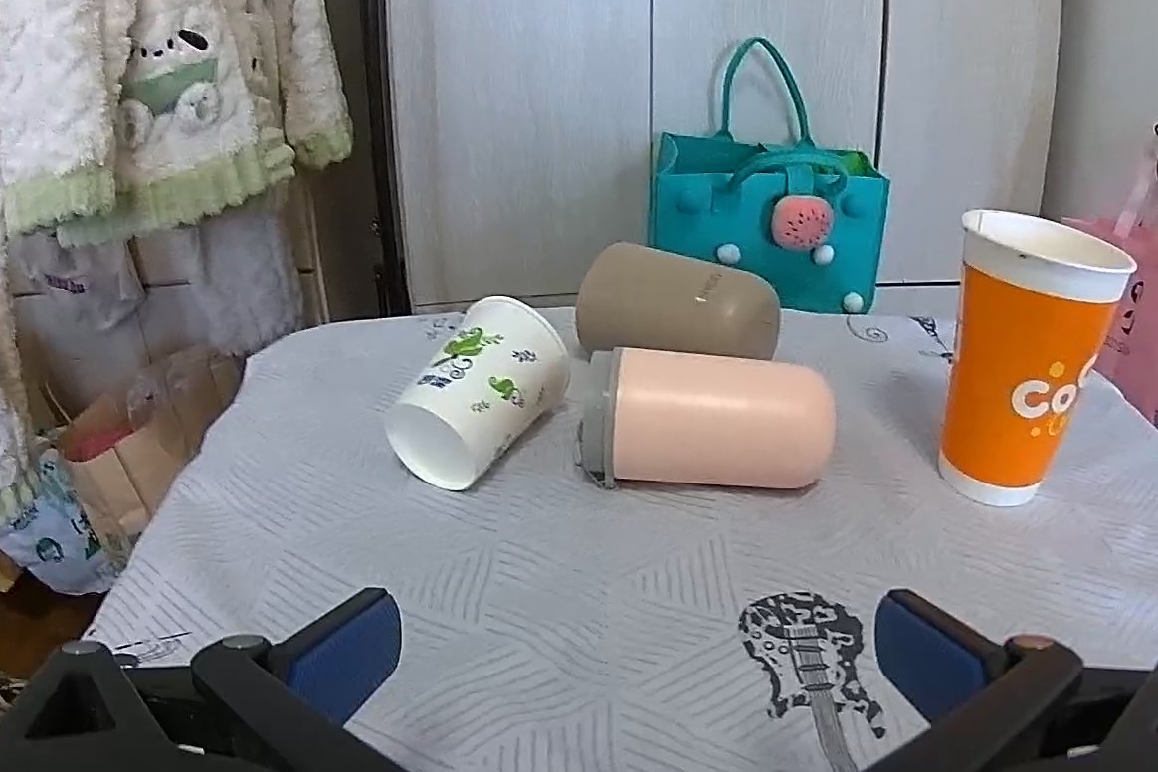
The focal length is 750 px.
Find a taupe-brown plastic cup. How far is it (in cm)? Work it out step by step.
Position in the image: (676, 300)
Edge pixels: (578, 296), (778, 304)
Apparent size = √((778 − 578)² + (304 − 296)²) = 200 px
Actual size ≈ 11.6 cm
Distance = focal length × actual size / apparent size = 750 × 11.6 / 200 = 43.5 cm
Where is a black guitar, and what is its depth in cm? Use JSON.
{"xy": [811, 675], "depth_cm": 25.6}
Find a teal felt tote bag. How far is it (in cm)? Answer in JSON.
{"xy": [766, 221], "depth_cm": 84.7}
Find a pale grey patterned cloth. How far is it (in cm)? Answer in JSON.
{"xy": [582, 595], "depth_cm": 29.0}
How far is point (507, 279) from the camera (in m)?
1.04
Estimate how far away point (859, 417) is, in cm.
41.6
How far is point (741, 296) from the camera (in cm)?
39.7
